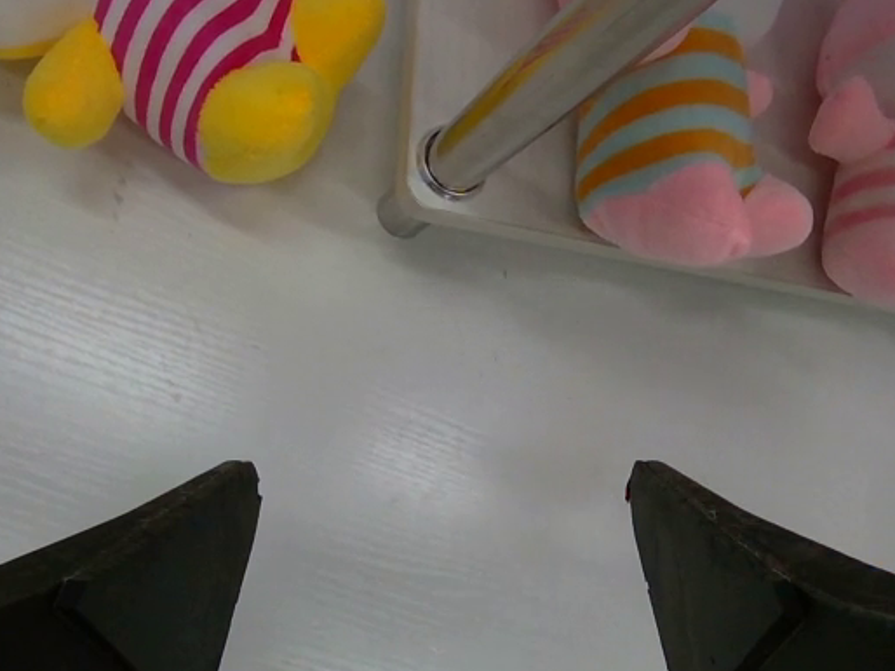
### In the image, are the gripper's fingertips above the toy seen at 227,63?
No.

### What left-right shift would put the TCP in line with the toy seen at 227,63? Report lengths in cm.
7.9 centimetres to the left.

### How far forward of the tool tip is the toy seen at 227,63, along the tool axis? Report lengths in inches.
Around 6.3 inches.

